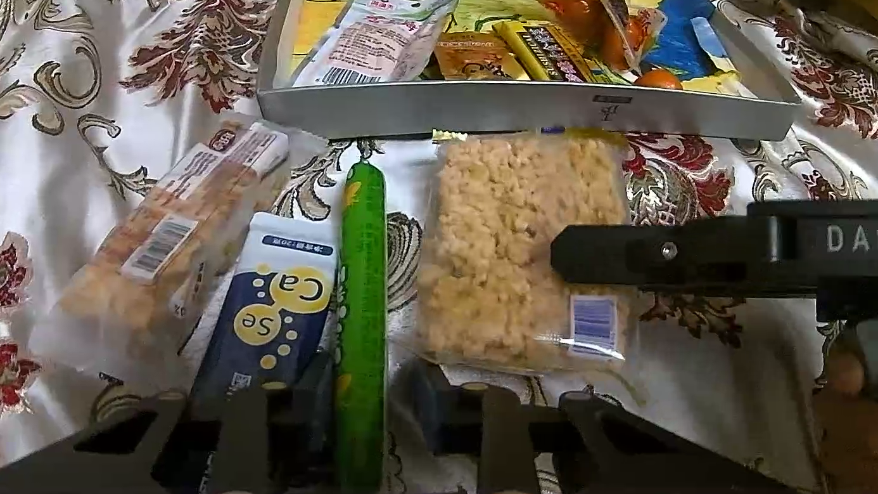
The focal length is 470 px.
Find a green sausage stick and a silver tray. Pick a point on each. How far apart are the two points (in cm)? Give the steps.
Green sausage stick: pixel (362, 246), depth ≈ 17.1 cm
Silver tray: pixel (383, 109), depth ≈ 22.6 cm
Gap in the image plane ≈ 6.9 cm
Depth gap = 22.6 − 17.1 = 5.5 cm
Straight-line distance = √(gap in the image plane² + depth gap²) = √(6.9² + 5.5²) = 8.8 cm
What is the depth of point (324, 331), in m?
0.159
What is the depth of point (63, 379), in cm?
12.5
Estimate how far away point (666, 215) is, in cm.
20.8
